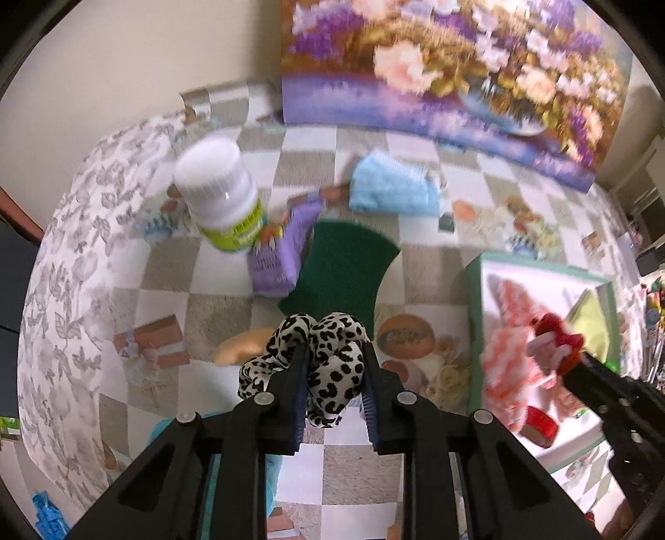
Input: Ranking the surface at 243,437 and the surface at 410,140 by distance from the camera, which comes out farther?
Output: surface at 410,140
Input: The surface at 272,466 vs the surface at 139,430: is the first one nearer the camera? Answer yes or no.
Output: Yes
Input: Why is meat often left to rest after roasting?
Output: Resting helps the meat hold on to its juices when it is cut.
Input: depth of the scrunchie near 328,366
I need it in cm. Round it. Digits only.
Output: 10
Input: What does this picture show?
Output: A black gripper holds a black-and-white spotted piece of fabric over a table with a patterned cloth and various small items, with a flower painting behind them.
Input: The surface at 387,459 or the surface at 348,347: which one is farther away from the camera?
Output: surface at 387,459
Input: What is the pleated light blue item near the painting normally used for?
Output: Covering the nose and mouth
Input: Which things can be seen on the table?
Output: There is a white bottle with a green label, a purple wrapper, a blue face mask, a dark green pad, a spotted scrunchie and a green-edged box with fabric items inside.
